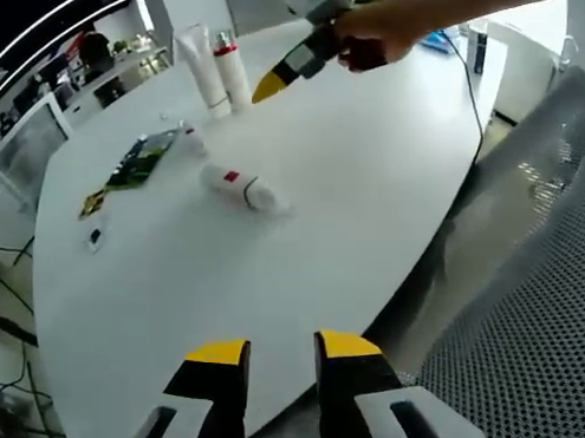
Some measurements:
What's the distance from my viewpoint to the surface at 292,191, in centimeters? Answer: 29.0 centimeters
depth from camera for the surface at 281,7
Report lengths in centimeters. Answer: 215.3 centimeters
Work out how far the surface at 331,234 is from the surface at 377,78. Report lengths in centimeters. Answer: 40.9 centimeters
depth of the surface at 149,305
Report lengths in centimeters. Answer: 22.7 centimeters
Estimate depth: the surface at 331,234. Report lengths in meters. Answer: 0.248 meters
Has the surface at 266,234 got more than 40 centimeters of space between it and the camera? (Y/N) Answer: N
